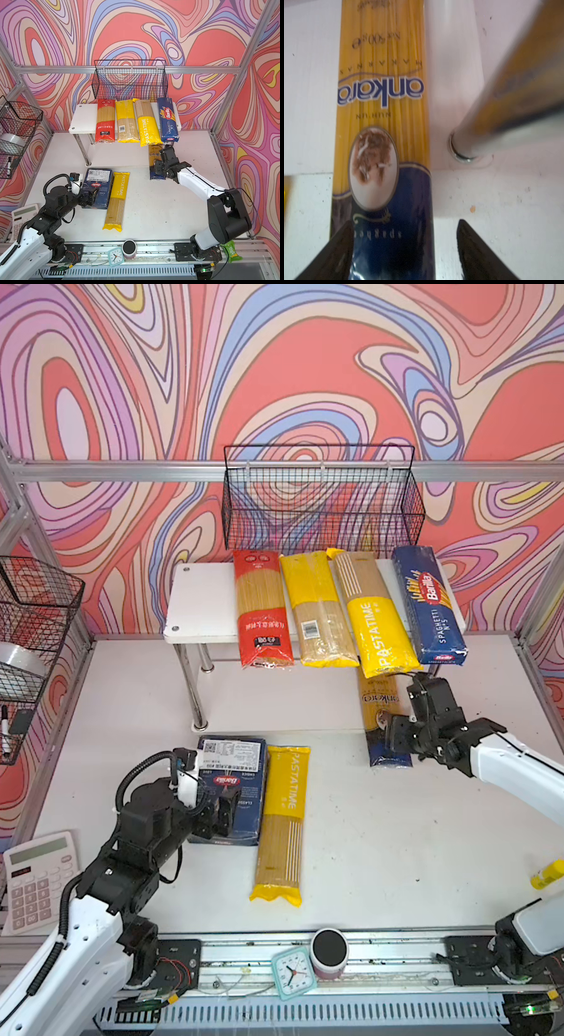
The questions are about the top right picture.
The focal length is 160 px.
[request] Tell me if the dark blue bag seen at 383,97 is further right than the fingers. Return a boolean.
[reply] False
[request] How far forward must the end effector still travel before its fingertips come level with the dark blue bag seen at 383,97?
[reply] 0.064 metres
